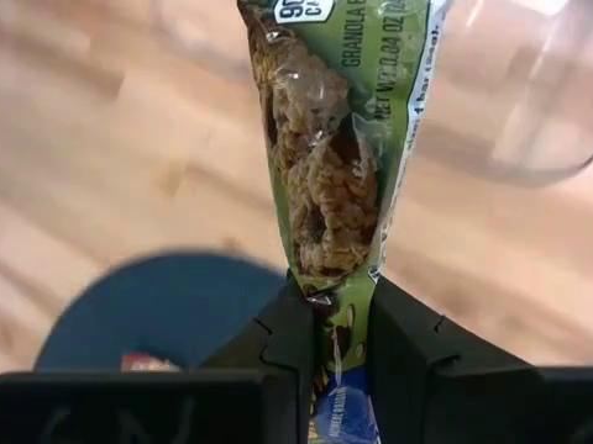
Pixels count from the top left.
Depth check: is pixel [232, 85] in front of the green granola bar seen at [332, 160] from the camera's point of view?
1: No
2: Yes
Answer: 1
What is the distance between the camera and pixel [290, 167]?
1: 0.280 m
2: 0.096 m
3: 0.477 m
4: 0.164 m
Answer: 2
Depth of pixel [120, 276] from the viewer?
1: 0.364 m
2: 0.035 m
3: 0.166 m
4: 0.076 m
Answer: 1
how far away is pixel [337, 183] from the camera in this shot
1: 0.139 m
2: 0.064 m
3: 0.095 m
4: 0.044 m
Answer: 3
Is the separation between pixel [242, 215] and the camera under 0.14 m?
1: No
2: Yes
Answer: 1
how about pixel [547, 169], is it farther than 0.1 m from the camera
1: No
2: Yes
Answer: 2
depth of pixel [295, 222]
1: 0.098 m
2: 0.215 m
Answer: 1
